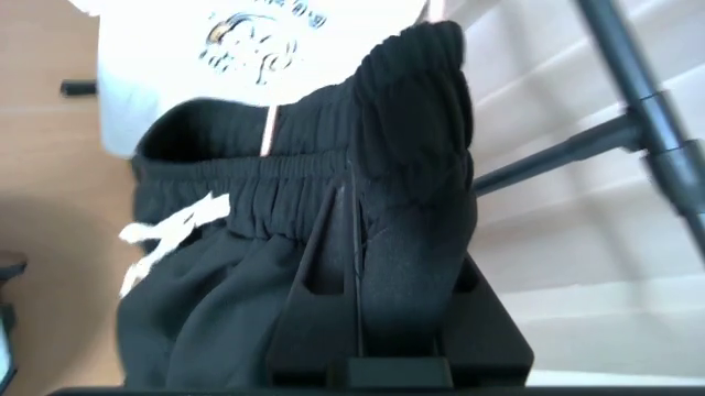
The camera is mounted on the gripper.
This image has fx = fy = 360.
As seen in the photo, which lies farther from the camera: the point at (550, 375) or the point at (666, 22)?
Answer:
the point at (550, 375)
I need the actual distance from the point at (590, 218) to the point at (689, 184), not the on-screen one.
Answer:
49.5 centimeters
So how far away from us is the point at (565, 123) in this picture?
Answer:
65.7 centimeters
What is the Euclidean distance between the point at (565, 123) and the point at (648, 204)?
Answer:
23.1 centimeters
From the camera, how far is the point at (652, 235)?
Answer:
68.4 centimeters
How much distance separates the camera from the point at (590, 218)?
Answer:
74.0 centimeters
